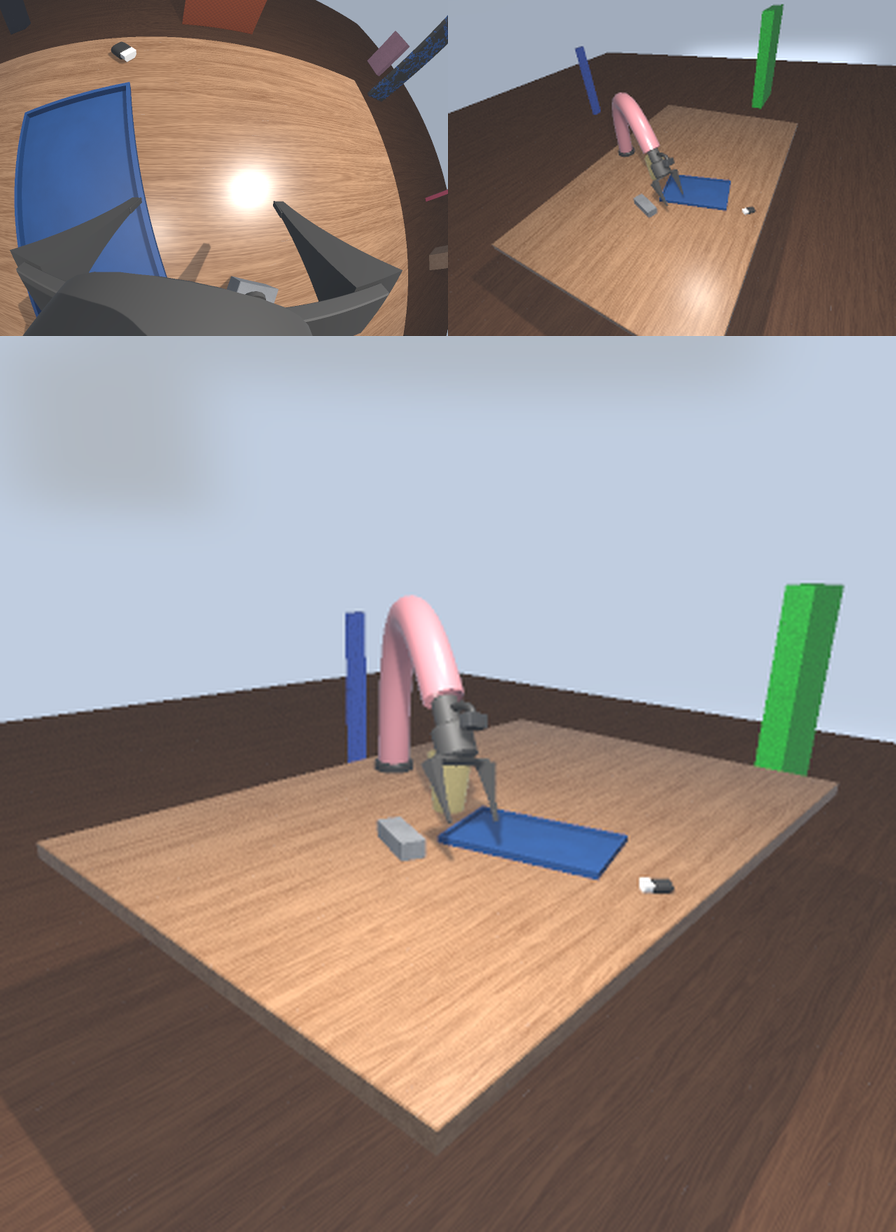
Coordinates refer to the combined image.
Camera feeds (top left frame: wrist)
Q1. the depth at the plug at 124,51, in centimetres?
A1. The depth of the plug at 124,51 is 24.2 cm.

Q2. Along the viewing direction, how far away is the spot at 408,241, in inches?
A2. Seen from the camera, the spot at 408,241 lies at a depth of 43.7 in.

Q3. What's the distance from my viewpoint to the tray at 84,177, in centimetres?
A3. Along the camera's viewing axis, the tray at 84,177 is 18.1 cm out.

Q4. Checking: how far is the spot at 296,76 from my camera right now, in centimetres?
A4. In camera coordinates, the spot at 296,76 has a depth of 33.7 cm.

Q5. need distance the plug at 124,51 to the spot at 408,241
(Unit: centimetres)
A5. The real-world distance between the plug at 124,51 and the spot at 408,241 is approximately 218.2 cm.

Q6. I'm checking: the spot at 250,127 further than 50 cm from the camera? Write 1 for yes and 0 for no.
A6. 0

